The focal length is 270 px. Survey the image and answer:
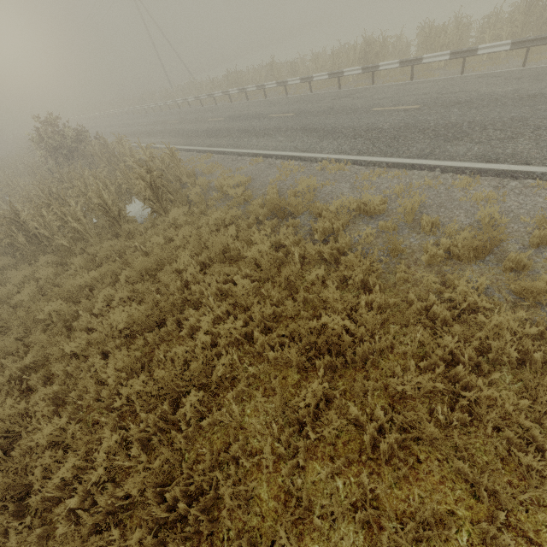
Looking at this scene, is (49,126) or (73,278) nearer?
(73,278)

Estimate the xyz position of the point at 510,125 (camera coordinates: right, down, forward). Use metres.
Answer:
(6.10, -3.81, 7.03)

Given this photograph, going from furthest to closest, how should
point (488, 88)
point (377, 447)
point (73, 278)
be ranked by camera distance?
point (488, 88), point (73, 278), point (377, 447)

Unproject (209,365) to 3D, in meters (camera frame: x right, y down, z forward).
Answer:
(-1.03, 1.48, 4.41)

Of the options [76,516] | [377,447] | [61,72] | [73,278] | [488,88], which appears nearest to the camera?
[377,447]

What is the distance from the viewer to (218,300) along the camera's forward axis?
591 cm

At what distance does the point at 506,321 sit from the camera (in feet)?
11.3

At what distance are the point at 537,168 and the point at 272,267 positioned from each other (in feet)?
19.3

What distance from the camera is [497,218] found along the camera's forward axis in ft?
15.5

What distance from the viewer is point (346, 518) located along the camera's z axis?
2.98 m

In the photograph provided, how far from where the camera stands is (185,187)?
11.1 meters

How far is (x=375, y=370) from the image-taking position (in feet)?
13.2

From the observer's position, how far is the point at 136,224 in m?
9.27

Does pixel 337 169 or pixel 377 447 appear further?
pixel 337 169

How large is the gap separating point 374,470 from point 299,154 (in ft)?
30.7

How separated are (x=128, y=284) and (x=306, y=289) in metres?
4.83

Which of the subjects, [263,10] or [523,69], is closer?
[523,69]

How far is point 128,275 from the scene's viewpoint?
7.08 m

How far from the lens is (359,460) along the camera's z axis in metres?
3.32
